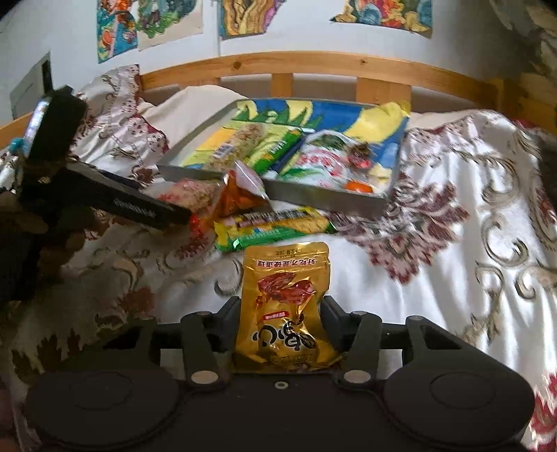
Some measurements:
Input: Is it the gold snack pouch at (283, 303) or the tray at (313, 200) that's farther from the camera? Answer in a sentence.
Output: Between the tray at (313, 200) and the gold snack pouch at (283, 303), the one that lies farther from the camera is the tray.
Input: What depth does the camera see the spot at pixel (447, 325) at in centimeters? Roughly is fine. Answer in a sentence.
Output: The spot at pixel (447, 325) is at a depth of 14 cm.
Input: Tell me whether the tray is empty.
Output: No, the tray has several colourful packets in it.
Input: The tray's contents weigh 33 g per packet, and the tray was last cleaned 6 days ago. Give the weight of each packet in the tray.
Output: Each packet in the tray weighs 33 g.
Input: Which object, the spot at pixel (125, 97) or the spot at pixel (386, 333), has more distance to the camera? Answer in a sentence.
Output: For the spot at pixel (125, 97) versus the spot at pixel (386, 333), the deeper object is the spot at pixel (125, 97).
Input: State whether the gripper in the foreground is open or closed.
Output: The gripper is closed around a gold pouch.
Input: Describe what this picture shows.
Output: A black gripper holds a gold pouch with a red label over a table with a floral-patterned cloth, with more packets lying on the cloth and in a tray behind it, and another black robotic device at the left.
